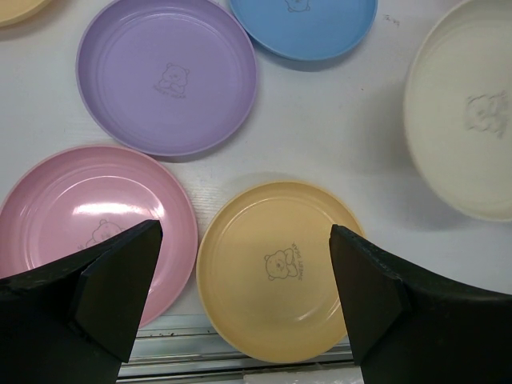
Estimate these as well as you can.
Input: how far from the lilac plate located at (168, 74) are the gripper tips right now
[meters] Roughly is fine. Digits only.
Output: 0.29
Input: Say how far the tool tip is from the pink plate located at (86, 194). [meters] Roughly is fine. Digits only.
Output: 0.26
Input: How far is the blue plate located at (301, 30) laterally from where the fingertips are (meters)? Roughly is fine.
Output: 0.06 to the right
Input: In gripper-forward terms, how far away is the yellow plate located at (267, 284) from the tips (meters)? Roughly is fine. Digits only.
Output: 0.07
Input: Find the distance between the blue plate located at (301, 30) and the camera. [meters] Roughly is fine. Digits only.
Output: 0.40
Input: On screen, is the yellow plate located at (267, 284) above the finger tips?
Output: no
